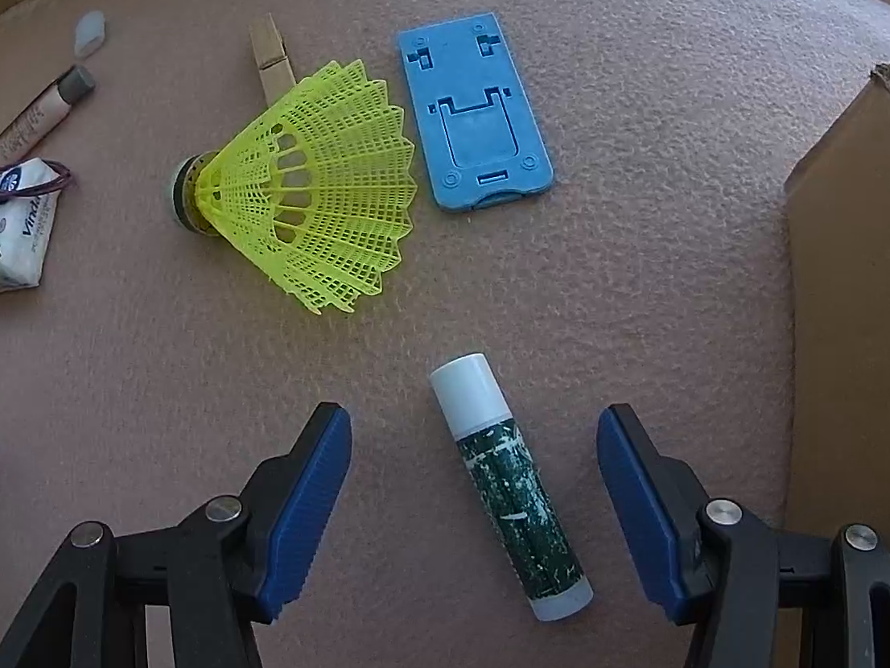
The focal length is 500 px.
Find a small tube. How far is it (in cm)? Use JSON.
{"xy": [493, 450], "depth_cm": 11.0}
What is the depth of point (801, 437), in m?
0.11
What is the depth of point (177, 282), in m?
0.15
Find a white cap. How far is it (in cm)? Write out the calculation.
Location: (471, 399)
Endpoints: (454, 360), (484, 429)
Size in the image = √((484 − 454)² + (429 − 360)²) = 75 px
Actual size ≈ 1.8 cm
Distance = focal length × actual size ÷ size in the image = 500 × 1.8 ÷ 75 = 12.0 cm
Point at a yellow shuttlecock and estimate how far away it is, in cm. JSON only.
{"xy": [315, 188], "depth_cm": 14.0}
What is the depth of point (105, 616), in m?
0.04
